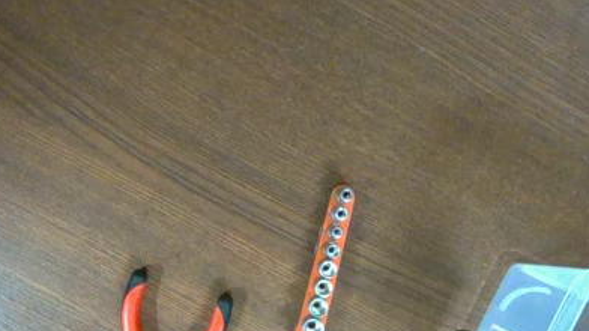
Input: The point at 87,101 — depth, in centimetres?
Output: I'd estimate 33.8 cm.
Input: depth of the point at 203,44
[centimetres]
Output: It's 34.8 cm away.
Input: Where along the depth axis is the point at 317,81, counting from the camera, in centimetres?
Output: I'd estimate 35.2 cm.
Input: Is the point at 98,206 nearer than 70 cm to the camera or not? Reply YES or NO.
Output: YES
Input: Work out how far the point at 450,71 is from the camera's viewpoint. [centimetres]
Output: Roughly 36.0 cm.
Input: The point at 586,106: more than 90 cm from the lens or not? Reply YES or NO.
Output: NO
